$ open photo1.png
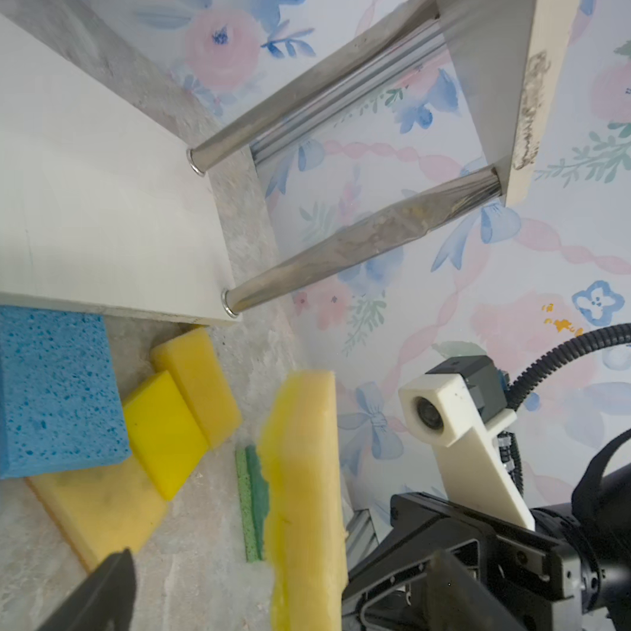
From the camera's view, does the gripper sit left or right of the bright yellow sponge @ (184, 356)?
Right
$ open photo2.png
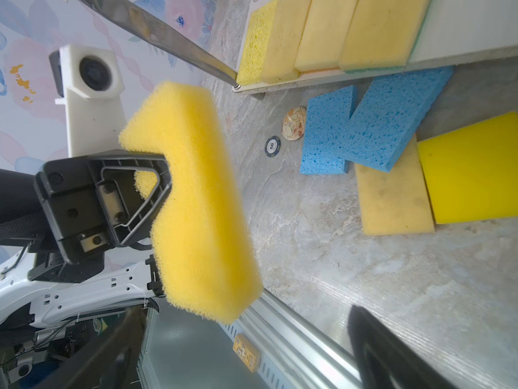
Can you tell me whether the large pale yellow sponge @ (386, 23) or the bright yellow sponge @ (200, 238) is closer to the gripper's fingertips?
The bright yellow sponge
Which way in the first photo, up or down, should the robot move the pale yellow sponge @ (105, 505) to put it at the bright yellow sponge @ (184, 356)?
Up
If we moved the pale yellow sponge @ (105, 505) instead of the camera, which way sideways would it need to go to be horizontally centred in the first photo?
Right
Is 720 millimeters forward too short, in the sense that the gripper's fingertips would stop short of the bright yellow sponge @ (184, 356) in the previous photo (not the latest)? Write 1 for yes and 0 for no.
0
